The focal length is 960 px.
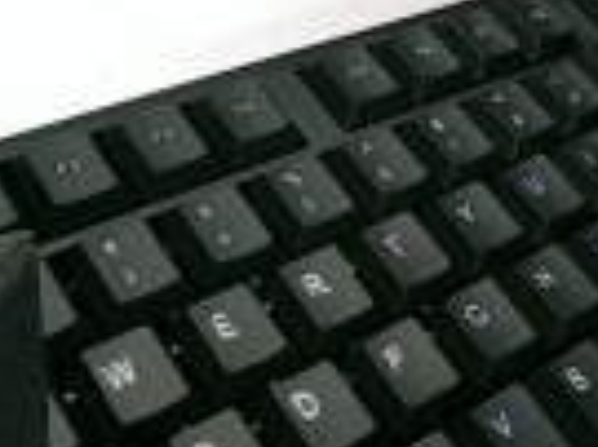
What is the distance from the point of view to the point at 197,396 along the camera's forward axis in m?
0.15

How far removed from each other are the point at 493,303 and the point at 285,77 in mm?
65

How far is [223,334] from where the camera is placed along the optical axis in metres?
0.16

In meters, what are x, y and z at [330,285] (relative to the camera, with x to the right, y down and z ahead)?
(0.005, 0.011, 0.169)

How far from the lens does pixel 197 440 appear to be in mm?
146

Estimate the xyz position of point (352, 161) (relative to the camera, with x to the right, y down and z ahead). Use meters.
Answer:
(0.010, -0.012, 0.189)

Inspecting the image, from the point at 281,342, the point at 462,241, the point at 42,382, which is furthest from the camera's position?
the point at 462,241

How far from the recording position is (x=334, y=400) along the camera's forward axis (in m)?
0.15

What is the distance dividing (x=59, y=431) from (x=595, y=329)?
0.10 m

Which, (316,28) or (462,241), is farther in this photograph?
(316,28)

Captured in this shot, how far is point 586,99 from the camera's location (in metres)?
0.22

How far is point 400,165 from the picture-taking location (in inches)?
7.48

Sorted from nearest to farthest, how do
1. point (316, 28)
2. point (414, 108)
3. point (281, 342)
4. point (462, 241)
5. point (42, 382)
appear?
point (42, 382), point (281, 342), point (462, 241), point (414, 108), point (316, 28)

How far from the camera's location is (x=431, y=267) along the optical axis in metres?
0.18

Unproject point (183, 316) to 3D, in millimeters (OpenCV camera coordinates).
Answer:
(-19, 15, 159)

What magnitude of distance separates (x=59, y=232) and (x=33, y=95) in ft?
0.18

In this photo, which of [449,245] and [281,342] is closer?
[281,342]

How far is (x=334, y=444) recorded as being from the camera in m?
0.15

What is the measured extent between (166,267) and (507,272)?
0.07 meters

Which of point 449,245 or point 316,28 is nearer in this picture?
point 449,245

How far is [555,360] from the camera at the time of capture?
0.18 metres

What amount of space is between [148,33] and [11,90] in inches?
1.51
